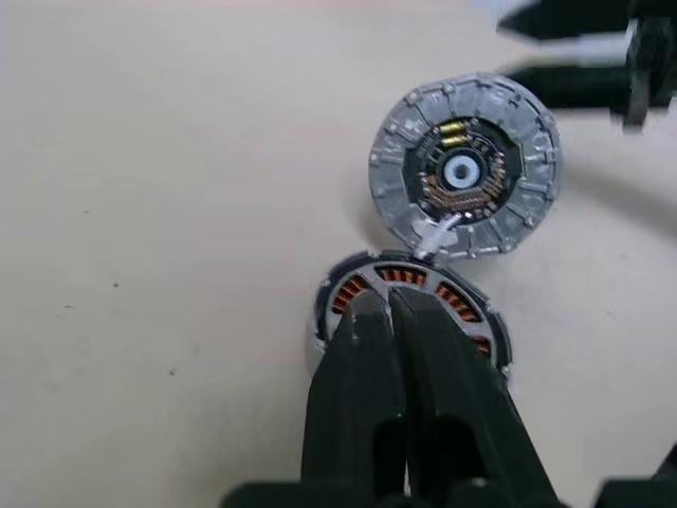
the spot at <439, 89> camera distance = 6.7 inches
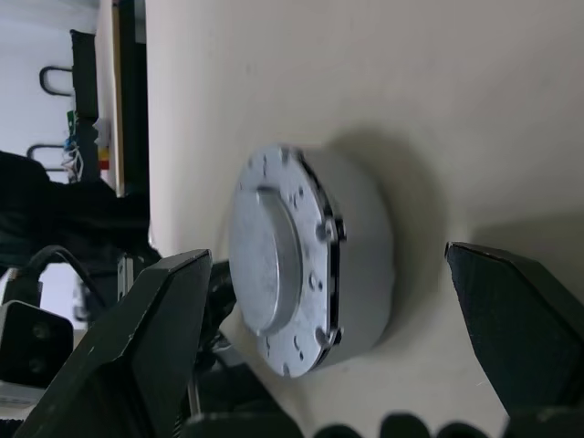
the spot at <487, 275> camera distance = 3.2 inches
